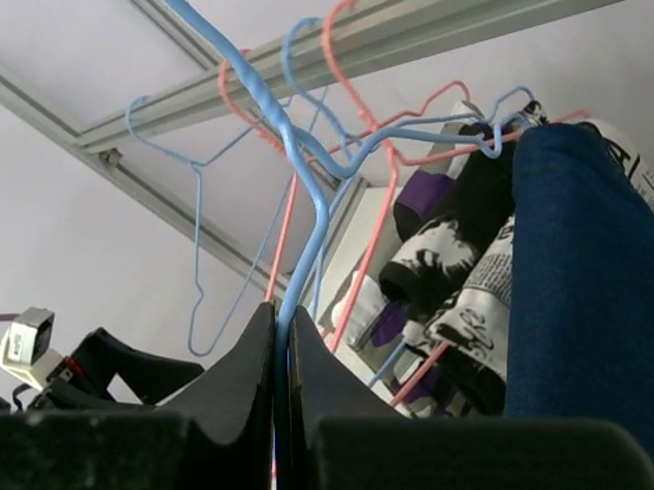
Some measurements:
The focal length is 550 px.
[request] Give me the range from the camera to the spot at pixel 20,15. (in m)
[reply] about 0.787 metres
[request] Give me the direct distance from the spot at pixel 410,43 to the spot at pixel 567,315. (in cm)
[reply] about 15.3 centimetres
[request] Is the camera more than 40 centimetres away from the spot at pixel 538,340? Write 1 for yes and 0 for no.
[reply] 0
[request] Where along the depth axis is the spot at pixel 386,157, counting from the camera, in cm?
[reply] about 102.5 centimetres
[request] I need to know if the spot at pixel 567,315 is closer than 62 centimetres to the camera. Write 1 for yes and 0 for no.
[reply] 1
